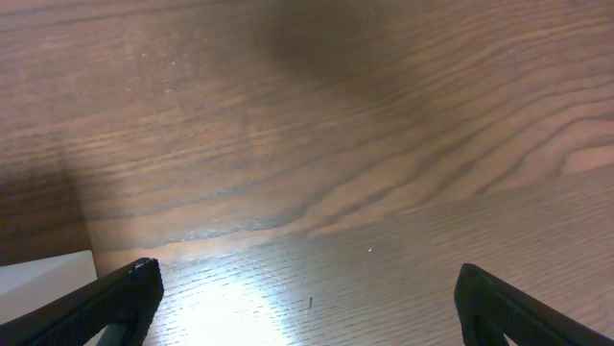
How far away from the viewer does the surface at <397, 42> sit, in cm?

It's roughly 25 centimeters from the lens.

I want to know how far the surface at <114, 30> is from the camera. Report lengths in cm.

23 centimeters, roughly.

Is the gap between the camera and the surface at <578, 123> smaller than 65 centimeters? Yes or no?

Yes

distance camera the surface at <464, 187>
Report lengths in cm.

It's 26 centimeters away.

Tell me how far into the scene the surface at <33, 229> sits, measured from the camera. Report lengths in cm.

23 centimeters, roughly.

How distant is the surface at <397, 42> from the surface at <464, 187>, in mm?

Around 130 millimeters.

